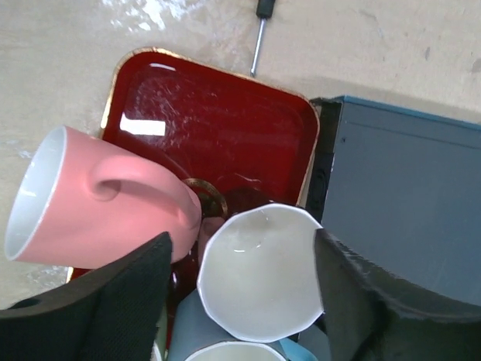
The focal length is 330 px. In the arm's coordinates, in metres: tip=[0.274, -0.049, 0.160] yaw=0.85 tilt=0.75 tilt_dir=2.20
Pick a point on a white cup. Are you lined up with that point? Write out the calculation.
White cup: pixel (270, 293)
Spot straight below the gripper: (236, 219)
Error right in the image ≈ 0.027 m
Error up in the image ≈ -0.059 m
Image right, in the arm's axes = (cos(yaw), sin(yaw)) = (cos(0.85), sin(0.85)) = (0.660, 0.751)
Image up, in the arm's axes = (-sin(yaw), cos(yaw)) = (-0.751, 0.660)
Move = error right · image right + error up · image up = 0.027 · (0.660, 0.751) + (-0.059) · (-0.751, 0.660) = (0.062, -0.019) m
Goal = tip + move = (0.274, -0.049) + (0.062, -0.019) = (0.336, -0.068) m
Distance to move = √(0.062² + (-0.019)²) = 0.065 m
Lined up (within 0.02 m)? 0.065 ≥ 0.02, so no
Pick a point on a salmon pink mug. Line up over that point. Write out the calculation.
Salmon pink mug: pixel (101, 198)
Spot straight below the gripper: (236, 219)
Error right in the image ≈ -0.072 m
Error up in the image ≈ 0.010 m
Image right, in the arm's axes = (cos(yaw), sin(yaw)) = (cos(0.85), sin(0.85)) = (0.660, 0.751)
Image up, in the arm's axes = (-sin(yaw), cos(yaw)) = (-0.751, 0.660)
Move = error right · image right + error up · image up = -0.072 · (0.660, 0.751) + 0.010 · (-0.751, 0.660) = (-0.055, -0.047) m
Goal = tip + move = (0.274, -0.049) + (-0.055, -0.047) = (0.219, -0.096) m
Distance to move = √((-0.055)² + (-0.047)²) = 0.072 m
Lined up before the move (within 0.02 m)? 0.072 ≥ 0.02, so no
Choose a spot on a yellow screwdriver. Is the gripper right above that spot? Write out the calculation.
Yellow screwdriver: pixel (263, 5)
Spot straight below the gripper: (236, 219)
Error right in the image ≈ 0.035 m
Error up in the image ≈ 0.151 m
Image right, in the arm's axes = (cos(yaw), sin(yaw)) = (cos(0.85), sin(0.85)) = (0.660, 0.751)
Image up, in the arm's axes = (-sin(yaw), cos(yaw)) = (-0.751, 0.660)
Move = error right · image right + error up · image up = 0.035 · (0.660, 0.751) + 0.151 · (-0.751, 0.660) = (-0.090, 0.126) m
Goal = tip + move = (0.274, -0.049) + (-0.090, 0.126) = (0.184, 0.077) m
Distance to move = √((-0.090)² + 0.126²) = 0.155 m
Lined up (within 0.02 m)? 0.155 ≥ 0.02, so no
